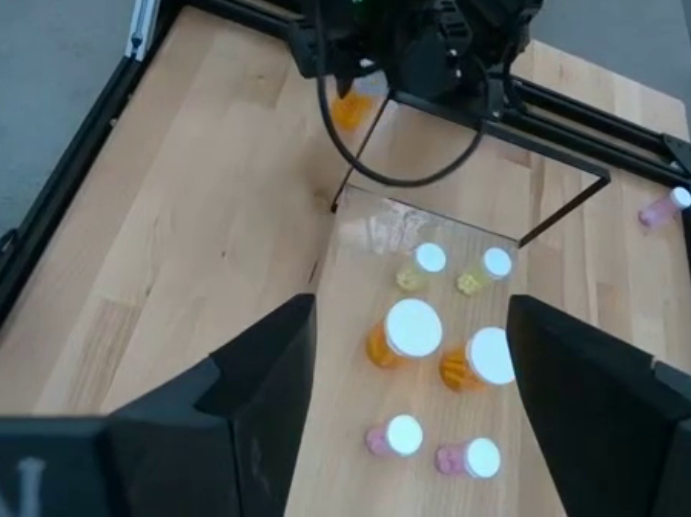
- Which half of the picture (left or right) would you mask so that the small pink bottle @ 667,207 disappears?
Options: left | right
- right
- If this photo were flipped left-to-right, would the stray bottle @ 404,335 appear to the right or left of the small pink bottle @ 667,207?
Options: right | left
- right
- Towing the stray bottle @ 404,335 and the small pink bottle @ 667,207 away from the lens together, is the stray bottle @ 404,335 the trailing one?
Options: no | yes
- yes
- Reading the photo as a north-up map, which of the small pink bottle @ 667,207 or the stray bottle @ 404,335 would you reach first when walking in from its southern edge?
Options: the small pink bottle | the stray bottle
- the stray bottle
